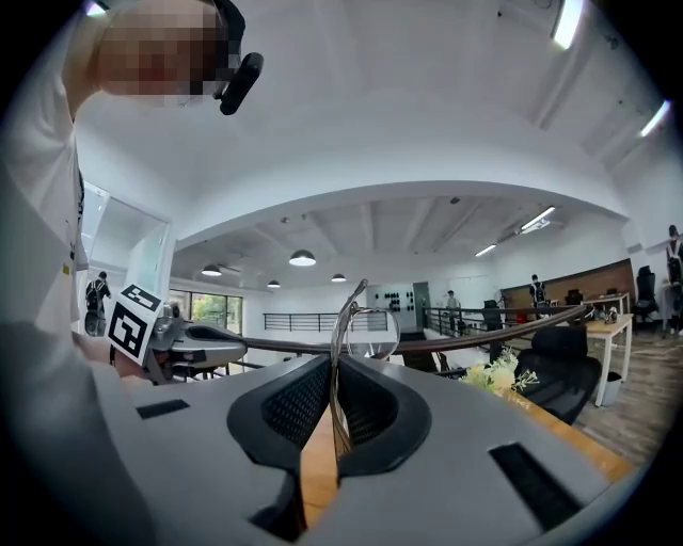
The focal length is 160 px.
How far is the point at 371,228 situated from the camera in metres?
4.93

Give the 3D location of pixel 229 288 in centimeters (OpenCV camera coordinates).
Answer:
(-409.8, 54.8, 534.5)

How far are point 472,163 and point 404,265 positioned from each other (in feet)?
19.08

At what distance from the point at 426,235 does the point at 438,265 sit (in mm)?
1926

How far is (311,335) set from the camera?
22.073ft

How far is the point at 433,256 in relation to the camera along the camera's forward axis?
6361mm

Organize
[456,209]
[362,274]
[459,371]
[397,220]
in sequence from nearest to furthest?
[459,371] → [456,209] → [397,220] → [362,274]

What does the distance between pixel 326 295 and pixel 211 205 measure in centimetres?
572.5

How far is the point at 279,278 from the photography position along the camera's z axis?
7334 millimetres

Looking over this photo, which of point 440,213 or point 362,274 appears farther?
point 362,274

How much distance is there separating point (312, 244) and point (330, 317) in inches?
125.24

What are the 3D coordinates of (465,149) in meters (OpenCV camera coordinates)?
(1.188, -1.171, 1.060)

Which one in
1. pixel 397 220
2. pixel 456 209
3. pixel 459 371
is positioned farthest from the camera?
pixel 397 220

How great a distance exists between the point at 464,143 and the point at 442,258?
6.12m

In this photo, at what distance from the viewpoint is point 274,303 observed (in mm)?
7334

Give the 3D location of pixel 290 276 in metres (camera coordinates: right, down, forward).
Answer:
(-2.261, 0.136, 7.270)

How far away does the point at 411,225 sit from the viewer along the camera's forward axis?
4.65 m

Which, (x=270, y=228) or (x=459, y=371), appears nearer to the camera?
(x=459, y=371)

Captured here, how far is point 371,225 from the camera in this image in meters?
4.76

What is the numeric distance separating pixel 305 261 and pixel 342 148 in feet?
7.09

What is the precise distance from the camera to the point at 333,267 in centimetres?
701.9

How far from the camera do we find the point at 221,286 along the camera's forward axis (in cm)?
493.9

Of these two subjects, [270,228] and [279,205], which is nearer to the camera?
[279,205]
